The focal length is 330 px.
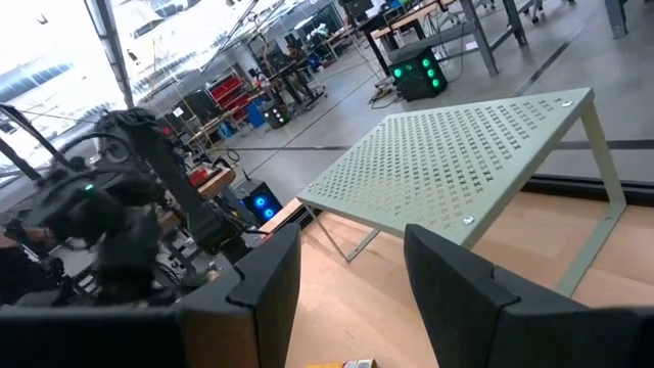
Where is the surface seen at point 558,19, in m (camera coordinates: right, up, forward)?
(2.394, 1.660, 3.383)

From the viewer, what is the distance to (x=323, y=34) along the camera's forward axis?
541.4cm

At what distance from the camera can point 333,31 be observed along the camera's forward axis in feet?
17.872

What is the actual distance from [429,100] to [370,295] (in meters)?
3.306

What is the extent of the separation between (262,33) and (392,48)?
92.20 inches

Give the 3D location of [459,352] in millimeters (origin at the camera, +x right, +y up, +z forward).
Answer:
(30, -38, 74)

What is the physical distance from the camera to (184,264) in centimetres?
299.5

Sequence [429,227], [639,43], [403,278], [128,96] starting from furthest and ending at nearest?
1. [128,96]
2. [639,43]
3. [403,278]
4. [429,227]

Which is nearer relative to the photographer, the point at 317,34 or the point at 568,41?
the point at 568,41

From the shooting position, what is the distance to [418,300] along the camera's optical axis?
9.5 cm

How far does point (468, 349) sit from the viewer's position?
2.75 inches

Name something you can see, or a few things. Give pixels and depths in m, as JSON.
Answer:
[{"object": "pale green perforated metal stand", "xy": [465, 169], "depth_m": 0.333}]

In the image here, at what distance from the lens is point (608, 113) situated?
1.833 metres

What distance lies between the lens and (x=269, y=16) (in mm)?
5070

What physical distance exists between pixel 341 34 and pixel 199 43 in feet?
7.452

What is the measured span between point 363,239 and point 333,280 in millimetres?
95

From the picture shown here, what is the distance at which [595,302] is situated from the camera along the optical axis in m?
0.311

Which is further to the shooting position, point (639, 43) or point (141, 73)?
point (141, 73)
